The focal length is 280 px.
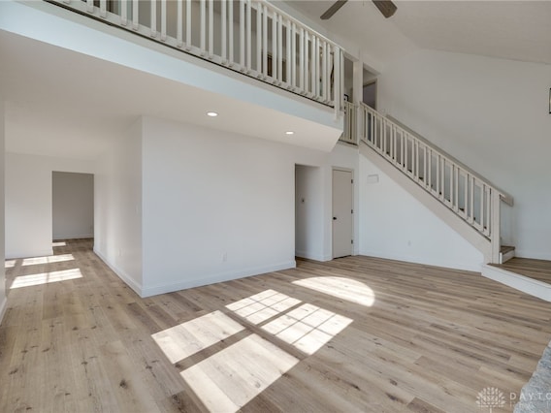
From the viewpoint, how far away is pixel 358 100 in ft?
21.9

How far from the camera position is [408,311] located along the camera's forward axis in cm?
315

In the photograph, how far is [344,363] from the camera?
84.4 inches

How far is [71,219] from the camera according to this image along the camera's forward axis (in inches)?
382

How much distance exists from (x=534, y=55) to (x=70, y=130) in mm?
7928

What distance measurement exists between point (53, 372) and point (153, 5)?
3.08 m

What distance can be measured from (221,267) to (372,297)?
224 cm

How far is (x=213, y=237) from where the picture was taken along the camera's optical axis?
13.9 ft

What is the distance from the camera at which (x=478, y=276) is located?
460 centimetres

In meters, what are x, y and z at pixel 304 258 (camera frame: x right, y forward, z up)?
(0.64, 6.21, -1.16)

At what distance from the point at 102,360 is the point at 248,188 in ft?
10.1

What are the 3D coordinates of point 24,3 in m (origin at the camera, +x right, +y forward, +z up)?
(-1.75, 1.92, 1.42)

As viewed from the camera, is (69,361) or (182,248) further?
(182,248)

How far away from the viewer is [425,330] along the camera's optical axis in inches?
106

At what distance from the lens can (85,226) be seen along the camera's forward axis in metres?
9.94

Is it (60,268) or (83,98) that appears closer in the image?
(83,98)

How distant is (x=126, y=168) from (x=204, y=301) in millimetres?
2431

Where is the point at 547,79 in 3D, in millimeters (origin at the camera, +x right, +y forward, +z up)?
(4981, 5120, 2320)

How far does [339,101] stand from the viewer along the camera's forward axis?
14.2ft

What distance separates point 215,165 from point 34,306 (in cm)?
284

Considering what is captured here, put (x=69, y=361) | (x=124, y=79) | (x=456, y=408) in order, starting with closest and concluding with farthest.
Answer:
(x=456, y=408), (x=69, y=361), (x=124, y=79)

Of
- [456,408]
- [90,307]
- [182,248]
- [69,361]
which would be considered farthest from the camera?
[182,248]

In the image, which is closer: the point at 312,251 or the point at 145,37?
the point at 145,37
